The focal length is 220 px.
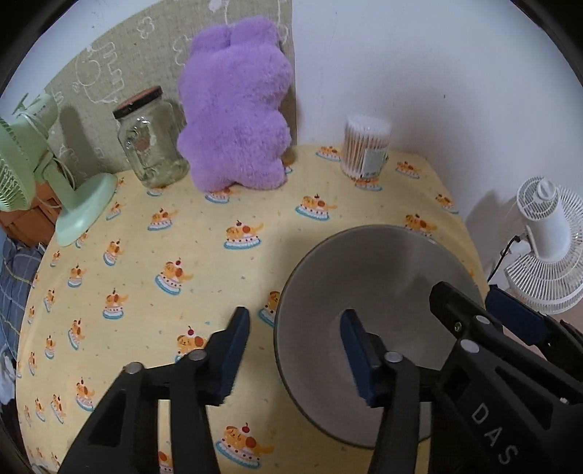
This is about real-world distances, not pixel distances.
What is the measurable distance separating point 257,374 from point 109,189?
0.39m

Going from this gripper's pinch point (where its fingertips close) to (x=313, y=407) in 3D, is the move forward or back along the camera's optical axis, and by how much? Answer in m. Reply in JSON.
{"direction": "back", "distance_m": 0.046}

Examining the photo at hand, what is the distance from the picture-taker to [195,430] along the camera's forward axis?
0.04 metres

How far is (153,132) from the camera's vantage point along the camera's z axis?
0.686ft

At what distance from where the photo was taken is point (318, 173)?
10.76 inches

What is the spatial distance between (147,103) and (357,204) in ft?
0.93

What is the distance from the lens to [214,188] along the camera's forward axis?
256mm

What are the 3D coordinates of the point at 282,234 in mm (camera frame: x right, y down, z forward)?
(-11, -20, 222)

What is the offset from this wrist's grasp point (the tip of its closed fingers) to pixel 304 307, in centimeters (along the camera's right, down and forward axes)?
(0.6, -0.6, -1.2)

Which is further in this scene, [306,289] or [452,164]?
[452,164]

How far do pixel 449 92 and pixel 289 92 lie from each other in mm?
249

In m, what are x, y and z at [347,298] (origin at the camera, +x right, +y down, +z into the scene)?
(0.035, 0.028, 0.140)

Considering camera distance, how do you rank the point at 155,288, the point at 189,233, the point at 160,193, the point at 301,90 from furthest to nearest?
the point at 160,193 > the point at 301,90 > the point at 189,233 > the point at 155,288

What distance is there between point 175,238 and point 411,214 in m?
0.27

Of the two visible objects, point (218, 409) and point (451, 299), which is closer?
point (451, 299)

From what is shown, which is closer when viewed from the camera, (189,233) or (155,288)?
(155,288)

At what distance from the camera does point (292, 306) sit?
0.11 m

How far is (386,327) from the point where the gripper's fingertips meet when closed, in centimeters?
7.0

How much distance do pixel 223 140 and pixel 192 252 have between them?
0.12m

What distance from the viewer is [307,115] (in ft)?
0.93

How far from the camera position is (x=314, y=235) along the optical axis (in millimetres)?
220

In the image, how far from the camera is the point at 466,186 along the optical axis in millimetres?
357

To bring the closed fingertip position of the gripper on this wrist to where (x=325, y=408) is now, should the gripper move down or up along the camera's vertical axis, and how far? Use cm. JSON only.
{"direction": "down", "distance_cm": 3.8}

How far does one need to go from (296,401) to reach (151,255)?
216mm

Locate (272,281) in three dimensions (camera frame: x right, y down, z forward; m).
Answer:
(-0.018, 0.024, 0.194)

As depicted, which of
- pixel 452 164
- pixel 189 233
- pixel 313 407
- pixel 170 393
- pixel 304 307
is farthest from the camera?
pixel 452 164

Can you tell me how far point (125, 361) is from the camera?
151 mm
